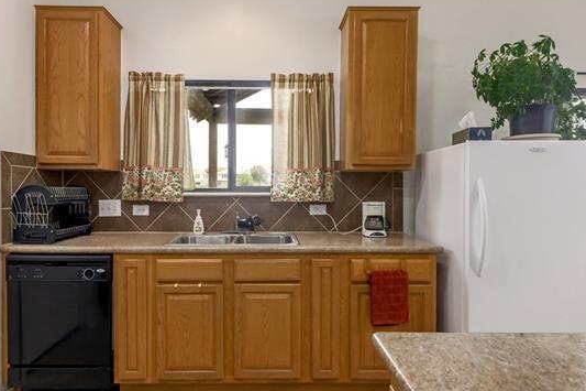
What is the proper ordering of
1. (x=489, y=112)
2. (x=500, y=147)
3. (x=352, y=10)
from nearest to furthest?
(x=500, y=147) → (x=352, y=10) → (x=489, y=112)

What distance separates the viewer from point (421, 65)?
3111mm

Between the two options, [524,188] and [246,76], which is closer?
[524,188]

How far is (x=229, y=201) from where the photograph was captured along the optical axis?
3.01 metres

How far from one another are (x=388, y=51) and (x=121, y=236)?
2.36 metres

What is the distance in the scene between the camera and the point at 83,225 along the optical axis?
2744 millimetres

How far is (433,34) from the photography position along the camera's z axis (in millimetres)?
3103

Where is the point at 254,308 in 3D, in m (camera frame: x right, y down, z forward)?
(-0.24, 0.70, 2.36)

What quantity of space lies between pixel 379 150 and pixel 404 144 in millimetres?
171

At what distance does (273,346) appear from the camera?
2371 mm

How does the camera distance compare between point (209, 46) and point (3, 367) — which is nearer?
point (3, 367)

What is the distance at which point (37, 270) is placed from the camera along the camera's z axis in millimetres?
2215

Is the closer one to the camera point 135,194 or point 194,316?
point 194,316

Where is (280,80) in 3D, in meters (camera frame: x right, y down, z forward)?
(-0.10, -0.91, 2.97)

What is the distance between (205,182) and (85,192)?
0.90m

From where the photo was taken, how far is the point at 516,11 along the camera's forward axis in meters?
3.14

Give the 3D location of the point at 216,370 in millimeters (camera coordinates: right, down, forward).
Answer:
(-480, 1082, 2346)

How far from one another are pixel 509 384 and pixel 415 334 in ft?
1.07

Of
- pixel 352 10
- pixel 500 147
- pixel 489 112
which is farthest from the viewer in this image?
pixel 489 112

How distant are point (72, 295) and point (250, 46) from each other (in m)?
2.19

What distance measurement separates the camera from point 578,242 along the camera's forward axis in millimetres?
2249

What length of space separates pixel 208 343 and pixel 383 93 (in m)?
2.03

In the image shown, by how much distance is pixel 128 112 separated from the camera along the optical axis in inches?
114
